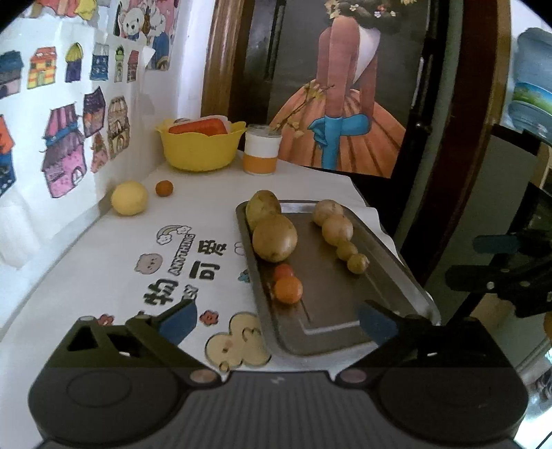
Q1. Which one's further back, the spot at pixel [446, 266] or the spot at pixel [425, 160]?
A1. the spot at pixel [425, 160]

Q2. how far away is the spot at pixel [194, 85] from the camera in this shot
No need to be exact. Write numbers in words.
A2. five hundred eighty-three millimetres

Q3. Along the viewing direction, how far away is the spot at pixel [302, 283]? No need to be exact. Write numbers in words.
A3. two hundred ninety-nine millimetres

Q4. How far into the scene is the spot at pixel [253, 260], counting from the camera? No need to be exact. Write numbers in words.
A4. three hundred two millimetres

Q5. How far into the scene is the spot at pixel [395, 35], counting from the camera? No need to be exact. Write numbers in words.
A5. six hundred ninety-nine millimetres

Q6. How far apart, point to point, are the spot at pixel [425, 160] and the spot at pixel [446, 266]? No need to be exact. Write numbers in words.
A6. five hundred one millimetres

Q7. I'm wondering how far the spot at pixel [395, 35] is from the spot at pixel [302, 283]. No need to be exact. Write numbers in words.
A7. one thousand fifty-three millimetres

